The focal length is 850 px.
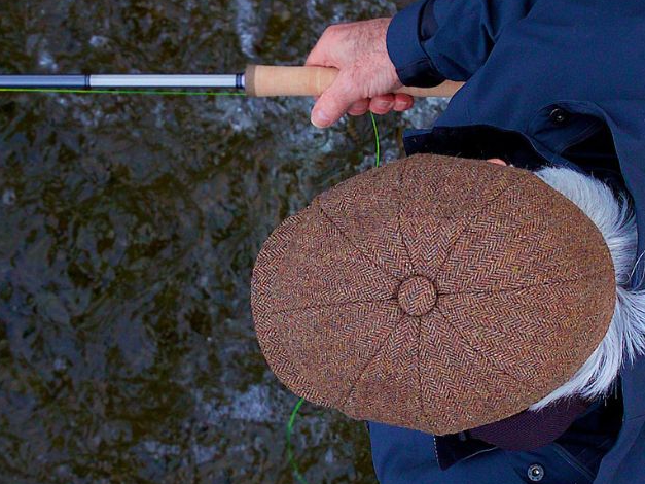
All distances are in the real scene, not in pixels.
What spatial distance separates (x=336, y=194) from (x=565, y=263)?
34 centimetres

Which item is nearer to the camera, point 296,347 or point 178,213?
point 296,347

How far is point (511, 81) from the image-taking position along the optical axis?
5.74ft

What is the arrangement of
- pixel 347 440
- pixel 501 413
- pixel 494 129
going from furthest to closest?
1. pixel 347 440
2. pixel 494 129
3. pixel 501 413

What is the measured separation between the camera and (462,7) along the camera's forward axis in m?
1.99

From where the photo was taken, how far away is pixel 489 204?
1.14 meters

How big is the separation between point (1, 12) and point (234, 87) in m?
1.22

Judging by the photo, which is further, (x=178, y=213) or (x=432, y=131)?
(x=178, y=213)

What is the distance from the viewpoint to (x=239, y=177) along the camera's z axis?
3.07 m

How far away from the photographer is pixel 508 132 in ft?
4.88

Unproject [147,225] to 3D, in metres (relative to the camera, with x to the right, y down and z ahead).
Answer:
(-0.61, -0.06, 3.10)

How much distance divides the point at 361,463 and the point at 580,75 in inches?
70.5

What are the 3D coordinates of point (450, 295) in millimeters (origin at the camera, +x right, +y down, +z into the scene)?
(170, 71, 1125)

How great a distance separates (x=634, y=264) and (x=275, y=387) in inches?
76.5

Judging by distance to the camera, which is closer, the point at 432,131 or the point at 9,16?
the point at 432,131

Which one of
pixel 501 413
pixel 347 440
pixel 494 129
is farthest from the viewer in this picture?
pixel 347 440

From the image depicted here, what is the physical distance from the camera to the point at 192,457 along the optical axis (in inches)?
121

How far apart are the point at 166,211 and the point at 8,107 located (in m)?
0.66

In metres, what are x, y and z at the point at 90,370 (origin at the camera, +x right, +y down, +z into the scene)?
(-0.81, 0.45, 3.11)

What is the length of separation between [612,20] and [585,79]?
149mm

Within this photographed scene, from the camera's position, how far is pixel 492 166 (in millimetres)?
1215

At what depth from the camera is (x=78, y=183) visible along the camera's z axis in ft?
10.3

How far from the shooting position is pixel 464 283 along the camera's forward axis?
1121mm
